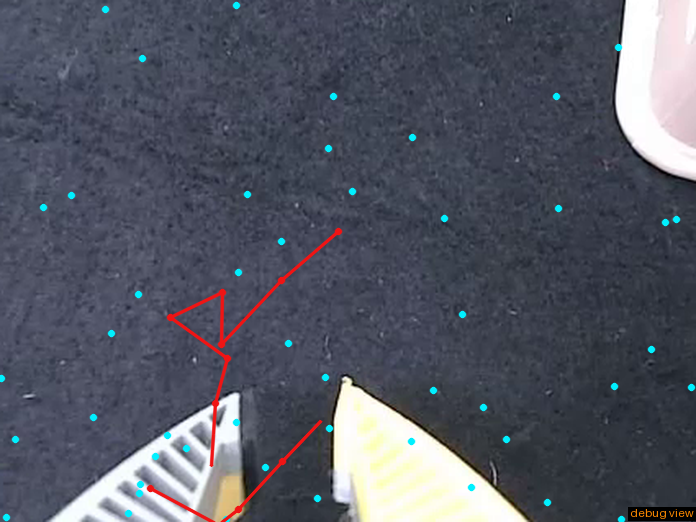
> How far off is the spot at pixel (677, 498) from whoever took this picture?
15.3 cm
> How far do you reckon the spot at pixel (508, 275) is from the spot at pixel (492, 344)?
1.7 cm
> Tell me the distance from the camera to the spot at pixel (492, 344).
16.0 cm
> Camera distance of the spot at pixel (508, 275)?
16.7 cm
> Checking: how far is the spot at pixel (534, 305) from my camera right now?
16.5 cm
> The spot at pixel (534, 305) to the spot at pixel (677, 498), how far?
4.7 cm
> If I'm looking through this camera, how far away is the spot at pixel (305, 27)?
18.5 cm
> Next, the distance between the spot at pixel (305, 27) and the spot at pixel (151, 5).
3.7 cm
